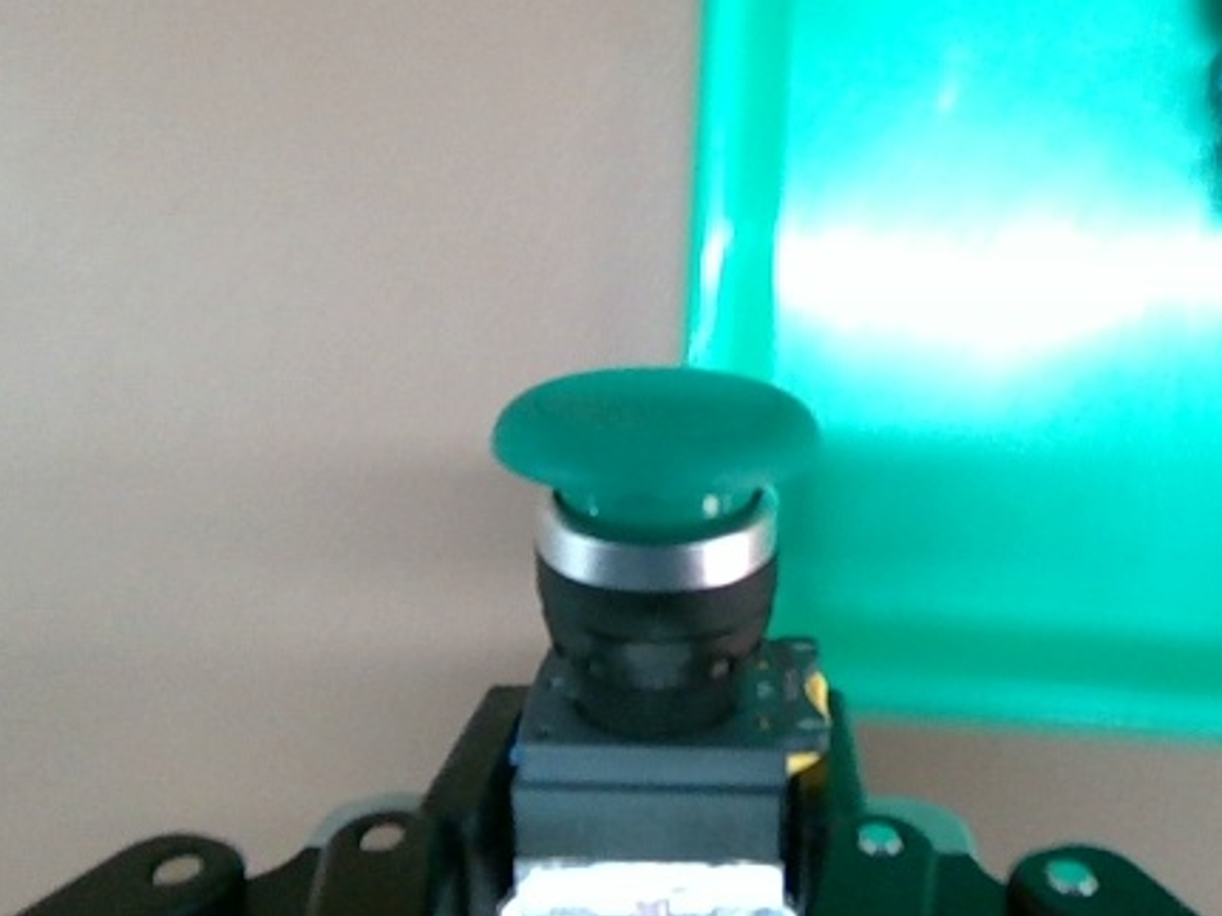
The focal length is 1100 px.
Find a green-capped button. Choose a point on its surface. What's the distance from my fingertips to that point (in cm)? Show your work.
Where the fingertips would meet: at (669, 755), depth ≈ 16.4 cm
Green-capped button: at (656, 452), depth ≈ 12.4 cm
Ahead = object depth - fingertip depth = 12.4 - 16.4 = -4.0 cm
Right of the fingertips ≈ 0.1 cm
Down from the fingertips ≈ -4.9 cm
Straight-line distance = √(ahead² + right² + down²) = √((-4.0)² + 0.1² + (-4.9)²) = 6.3 cm
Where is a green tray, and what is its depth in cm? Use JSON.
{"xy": [1183, 466], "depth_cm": 28.1}
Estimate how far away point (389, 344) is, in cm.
30.5
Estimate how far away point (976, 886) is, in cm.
11.7
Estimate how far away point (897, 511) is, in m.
0.29
